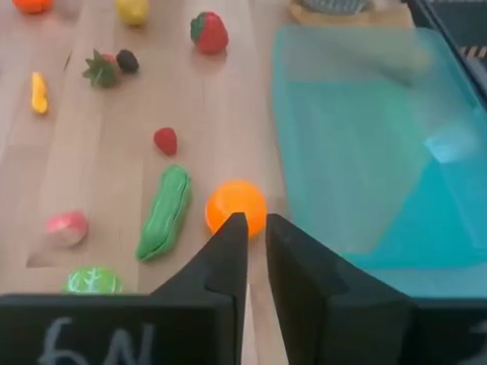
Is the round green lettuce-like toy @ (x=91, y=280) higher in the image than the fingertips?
No.
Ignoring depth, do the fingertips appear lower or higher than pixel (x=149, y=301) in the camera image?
The fingertips are higher in the camera image.
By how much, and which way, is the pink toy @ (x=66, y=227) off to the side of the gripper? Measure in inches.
Looks like 5.5 inches left.
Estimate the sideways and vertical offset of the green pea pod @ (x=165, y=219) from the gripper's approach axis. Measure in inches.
Move the gripper 2.3 inches left and 2.8 inches down.
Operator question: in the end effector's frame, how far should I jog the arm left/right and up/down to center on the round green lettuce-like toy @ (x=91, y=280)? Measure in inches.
Go 4.1 inches left and 3.7 inches down.
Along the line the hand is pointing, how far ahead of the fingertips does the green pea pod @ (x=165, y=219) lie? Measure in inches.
6.0 inches forward.
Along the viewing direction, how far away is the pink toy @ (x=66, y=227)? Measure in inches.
Close to 10.6 inches.
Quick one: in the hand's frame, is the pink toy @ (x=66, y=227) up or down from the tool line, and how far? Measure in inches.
The TCP, moving up or down in the gripper frame to center on the pink toy @ (x=66, y=227), needs to go 3.0 inches down.
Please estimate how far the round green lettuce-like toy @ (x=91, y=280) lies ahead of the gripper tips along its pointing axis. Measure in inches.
The round green lettuce-like toy @ (x=91, y=280): 3.9 inches.
